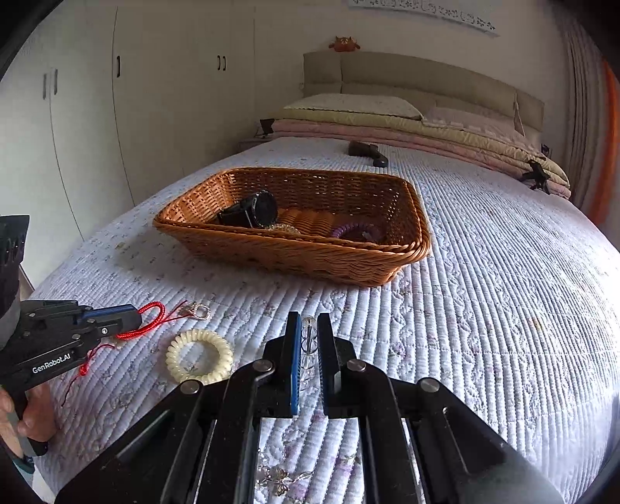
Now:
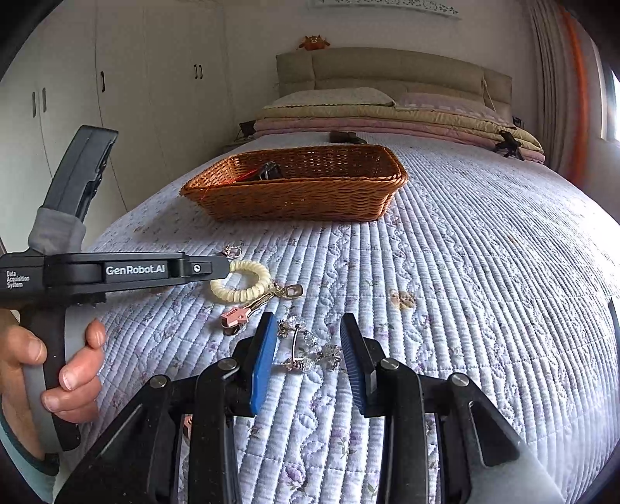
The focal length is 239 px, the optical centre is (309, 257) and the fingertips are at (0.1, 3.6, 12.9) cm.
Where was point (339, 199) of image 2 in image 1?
[334, 264]
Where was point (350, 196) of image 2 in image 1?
[348, 263]
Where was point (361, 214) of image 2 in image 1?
[362, 280]
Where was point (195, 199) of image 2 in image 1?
[169, 233]
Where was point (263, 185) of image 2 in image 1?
[243, 236]
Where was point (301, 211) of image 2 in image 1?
[289, 265]
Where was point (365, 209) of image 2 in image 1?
[367, 276]
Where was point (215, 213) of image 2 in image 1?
[192, 250]
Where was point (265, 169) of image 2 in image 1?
[252, 203]
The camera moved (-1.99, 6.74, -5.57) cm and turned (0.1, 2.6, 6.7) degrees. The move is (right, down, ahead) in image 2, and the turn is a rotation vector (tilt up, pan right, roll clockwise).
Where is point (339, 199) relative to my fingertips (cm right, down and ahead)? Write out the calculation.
In image 1: (334, 264)
Lens distortion: small
Without the rotation = (334, 264) rotated by (-0.1, -2.6, -6.7) degrees = (324, 262)
Parallax in y = 262 - 199 = 63 px
Pixels from centre = 262 - 257 = 5 px
Depth = (focal length · move down - pixels from centre · move ahead) / parallax = (239 · 6.74 - 5 · (-5.57)) / 63 = (1610.86 - (-27.85)) / 63 = 1638.71 / 63 = 26.0 cm
Right of the camera ≈ 3.3 cm
Down from the camera ≈ -6.5 cm
Offset = (right, down, depth) - fingertips = (3.3, -6.5, 26.0) - (0.1, 3.6, 12.9) = (3.2, -10.1, 13.1) cm
If I closed now, would that point be between the fingertips? no
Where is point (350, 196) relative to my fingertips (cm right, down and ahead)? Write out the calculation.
In image 1: (348, 263)
Lens distortion: small
Without the rotation = (348, 263) rotated by (-0.1, -2.6, -6.7) degrees = (337, 259)
Parallax in y = 259 - 196 = 63 px
Pixels from centre = 259 - 257 = 2 px
Depth = (focal length · move down - pixels from centre · move ahead) / parallax = (239 · 6.74 - 2 · (-5.57)) / 63 = (1610.86 - (-11.14)) / 63 = 1622 / 63 = 25.7 cm
Right of the camera ≈ 4.5 cm
Down from the camera ≈ -6.8 cm
Offset = (right, down, depth) - fingertips = (4.5, -6.8, 25.7) - (0.1, 3.6, 12.9) = (4.4, -10.4, 12.8) cm
If I closed now, would that point be between the fingertips? no
